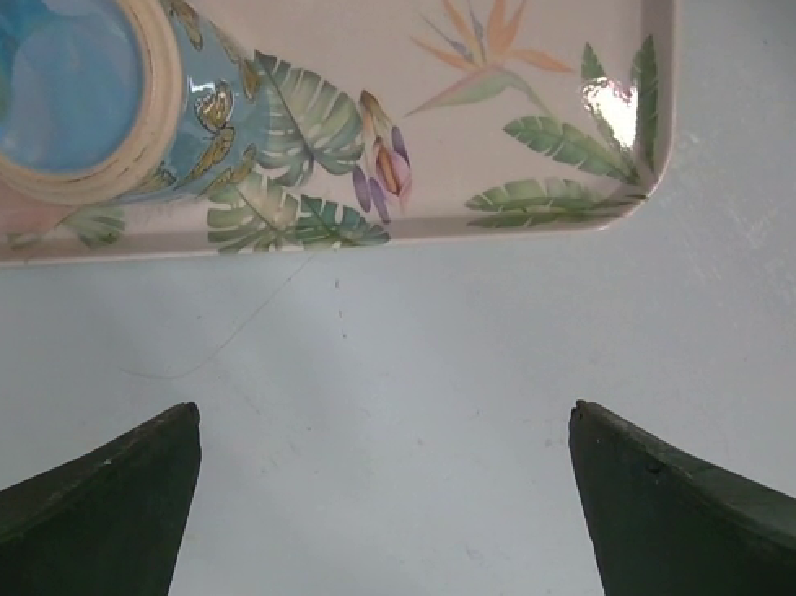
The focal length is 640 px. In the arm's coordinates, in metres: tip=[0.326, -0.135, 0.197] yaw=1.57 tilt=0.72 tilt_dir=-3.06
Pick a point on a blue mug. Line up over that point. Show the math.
Blue mug: at (61, 77)
Going straight down, the gripper lands at: (417, 315)
Error right in the picture: about -0.108 m
Error up in the picture: about 0.093 m
Picture right, in the arm's axes = (cos(yaw), sin(yaw)) = (cos(1.57), sin(1.57)) = (0.001, 1.000)
Picture up, in the arm's axes = (-sin(yaw), cos(yaw)) = (-1.000, 0.001)
Move = error right * picture right + error up * picture up = -0.108 * (0.001, 1.000) + 0.093 * (-1.000, 0.001) = (-0.093, -0.108) m
New position = tip + move = (0.326, -0.135) + (-0.093, -0.108) = (0.233, -0.243) m
Length of the move = sqrt((-0.093)^2 + (-0.108)^2) = 0.143 m
Already lined up (within 0.02 m)? 0.143 >= 0.02, so no
